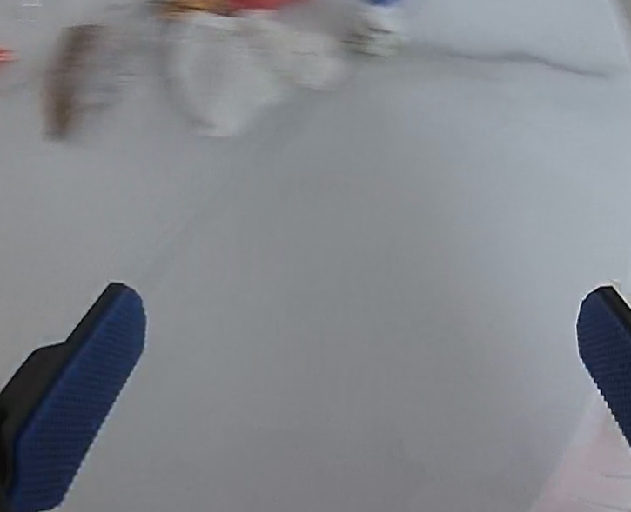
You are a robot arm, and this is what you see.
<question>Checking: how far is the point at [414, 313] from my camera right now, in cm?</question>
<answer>28.5 cm</answer>
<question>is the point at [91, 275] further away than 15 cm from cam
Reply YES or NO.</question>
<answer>YES</answer>
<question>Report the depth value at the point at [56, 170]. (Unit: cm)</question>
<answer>31.5 cm</answer>
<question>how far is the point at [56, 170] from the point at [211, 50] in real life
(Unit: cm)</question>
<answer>13.0 cm</answer>
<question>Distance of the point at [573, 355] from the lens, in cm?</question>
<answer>27.4 cm</answer>
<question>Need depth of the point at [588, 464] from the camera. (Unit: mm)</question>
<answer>590 mm</answer>
